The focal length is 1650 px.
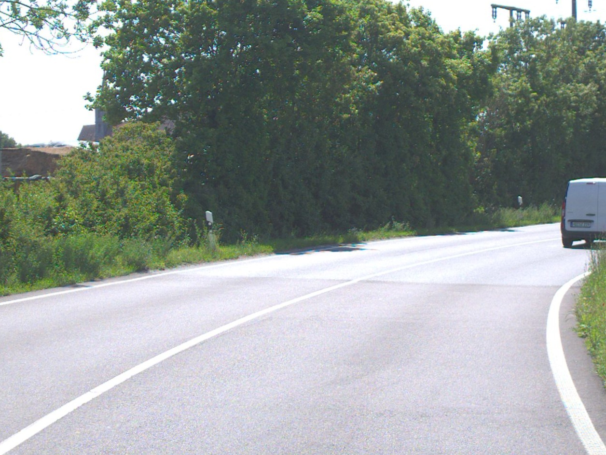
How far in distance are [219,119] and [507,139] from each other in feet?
74.6

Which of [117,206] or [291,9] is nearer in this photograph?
[117,206]

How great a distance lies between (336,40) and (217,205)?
19.0 feet

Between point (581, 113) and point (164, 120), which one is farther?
point (581, 113)

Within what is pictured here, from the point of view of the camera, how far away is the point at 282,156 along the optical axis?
44.4 metres

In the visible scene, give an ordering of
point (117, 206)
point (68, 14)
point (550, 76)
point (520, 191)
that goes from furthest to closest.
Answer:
point (550, 76), point (520, 191), point (117, 206), point (68, 14)

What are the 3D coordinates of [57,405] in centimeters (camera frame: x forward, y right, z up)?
(1165, -173, -125)

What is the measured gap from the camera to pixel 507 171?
63.1 metres

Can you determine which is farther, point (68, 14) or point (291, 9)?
point (291, 9)

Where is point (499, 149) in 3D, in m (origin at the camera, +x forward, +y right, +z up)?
(63.52, 7.53, 2.97)

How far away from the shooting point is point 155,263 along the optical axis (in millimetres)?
29189

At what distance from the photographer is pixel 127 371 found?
45.7 feet

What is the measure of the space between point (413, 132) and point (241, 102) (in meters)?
12.2

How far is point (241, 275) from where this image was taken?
2851 centimetres

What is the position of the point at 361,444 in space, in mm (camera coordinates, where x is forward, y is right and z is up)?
(10156, 360, -1320)

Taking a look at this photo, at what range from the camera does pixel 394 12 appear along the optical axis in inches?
2064

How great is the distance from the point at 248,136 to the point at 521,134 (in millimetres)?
24794

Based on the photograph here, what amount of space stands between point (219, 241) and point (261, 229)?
24.7ft

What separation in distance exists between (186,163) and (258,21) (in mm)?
4968

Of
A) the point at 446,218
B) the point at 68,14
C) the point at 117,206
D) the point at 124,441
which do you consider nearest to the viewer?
the point at 124,441

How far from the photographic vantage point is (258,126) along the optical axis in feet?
142

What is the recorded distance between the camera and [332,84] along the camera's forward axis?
45.1 meters

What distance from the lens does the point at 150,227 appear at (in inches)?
1359
